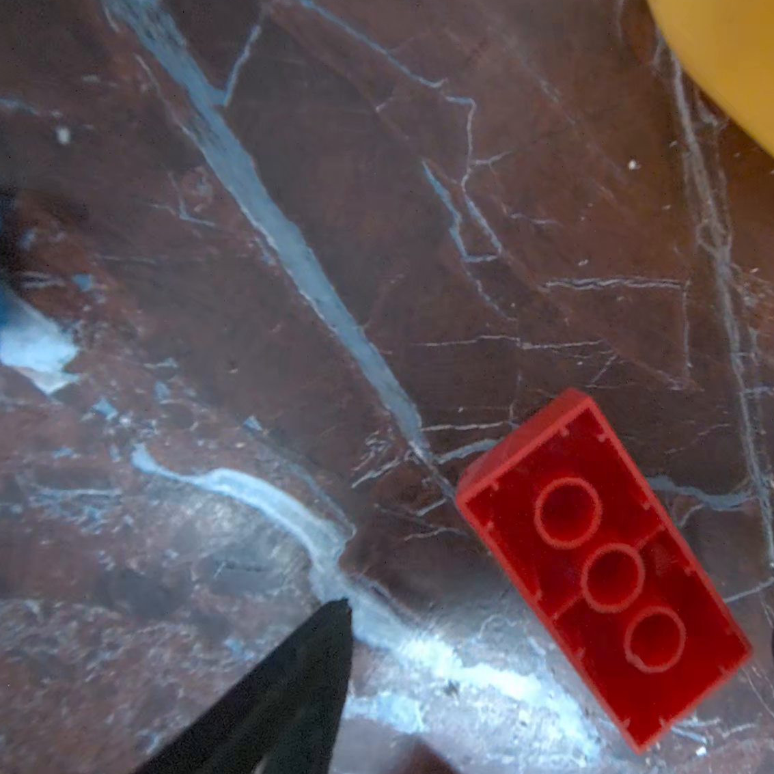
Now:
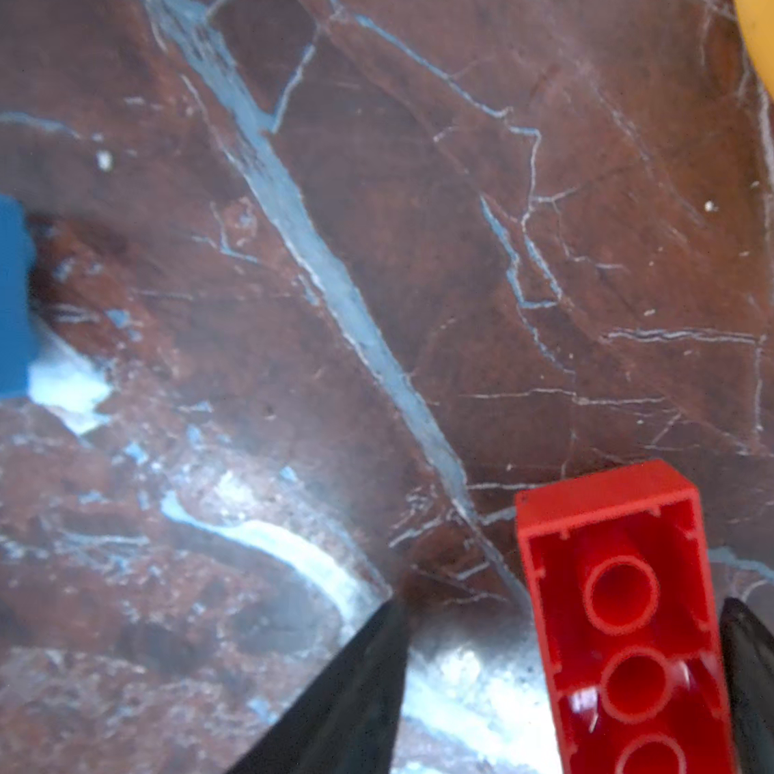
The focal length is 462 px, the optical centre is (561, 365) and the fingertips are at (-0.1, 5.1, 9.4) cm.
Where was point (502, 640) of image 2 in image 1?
[461, 569]
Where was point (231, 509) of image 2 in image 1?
[199, 458]
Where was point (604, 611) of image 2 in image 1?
[553, 529]
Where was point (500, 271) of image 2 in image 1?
[443, 229]
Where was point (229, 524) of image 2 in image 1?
[198, 473]
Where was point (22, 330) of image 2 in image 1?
out of view
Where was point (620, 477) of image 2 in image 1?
[553, 408]
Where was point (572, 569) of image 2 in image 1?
[521, 494]
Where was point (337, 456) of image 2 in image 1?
[298, 405]
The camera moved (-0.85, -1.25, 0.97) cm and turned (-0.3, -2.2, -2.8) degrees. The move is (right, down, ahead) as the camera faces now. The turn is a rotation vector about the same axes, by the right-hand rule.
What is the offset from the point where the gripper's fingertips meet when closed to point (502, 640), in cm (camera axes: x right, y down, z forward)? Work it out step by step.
Same point in image 1: (461, 569)
Lens distortion: small
Corrected for the turn = (461, 569) rotated by (0.3, 2.2, 2.8) degrees = (470, 560)
Shift in y = 560 - 640 = -80 px
Pixels from centre = 560 - 365 = 195 px
Depth = (focal length * move down - pixels from centre * move ahead) / shift = (462 * (-1.25) - 195 * 0.97) / (-80) = (-577.5 - 189.15) / (-80) = -766.65 / (-80) = 9.6 cm
Right of the camera: about -1.2 cm
Down from the camera: about 5.3 cm
Offset = (right, down, depth) - fingertips = (-1.2, 5.3, 9.6) - (-0.1, 5.1, 9.4) = (-1.1, 0.2, 0.2) cm
Between the fingers? yes
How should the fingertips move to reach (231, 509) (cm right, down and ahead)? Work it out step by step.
Same point in image 1: (199, 458)
Lens distortion: small
Corrected for the turn = (199, 458) rotated by (0.3, 2.2, 2.8) degrees = (223, 436)
Shift in y = 436 - 509 = -73 px
Pixels from centre = 436 - 365 = 71 px
Depth = (focal length * move down - pixels from centre * move ahead) / shift = (462 * (-1.25) - 71 * 0.97) / (-73) = (-577.5 - 68.87) / (-73) = -646.37 / (-73) = 8.9 cm
Right of the camera: about -6.3 cm
Down from the camera: about 2.6 cm
Offset = (right, down, depth) - fingertips = (-6.3, 2.6, 8.9) - (-0.1, 5.1, 9.4) = (-6.2, -2.5, -0.5) cm
Between the fingers? no
